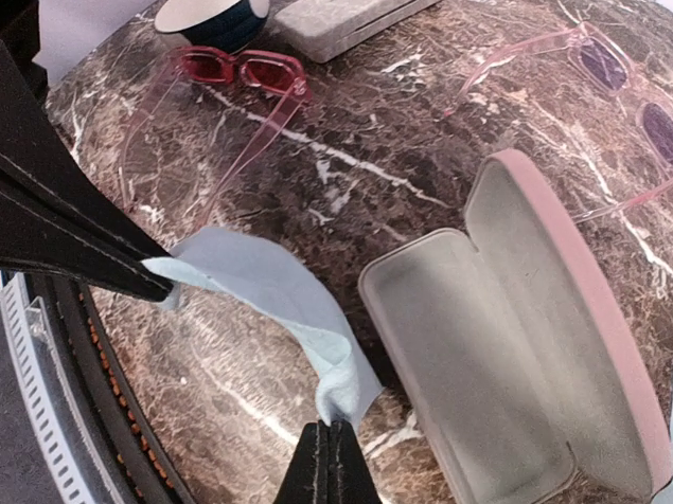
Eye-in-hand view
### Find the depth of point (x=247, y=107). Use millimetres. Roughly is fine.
282

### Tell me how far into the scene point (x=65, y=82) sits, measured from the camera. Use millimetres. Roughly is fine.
393

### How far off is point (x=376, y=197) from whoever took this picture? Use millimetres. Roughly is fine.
231

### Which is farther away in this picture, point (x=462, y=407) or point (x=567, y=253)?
point (x=462, y=407)

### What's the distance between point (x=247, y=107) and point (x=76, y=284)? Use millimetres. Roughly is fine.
214

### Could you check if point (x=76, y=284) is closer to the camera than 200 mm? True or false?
false

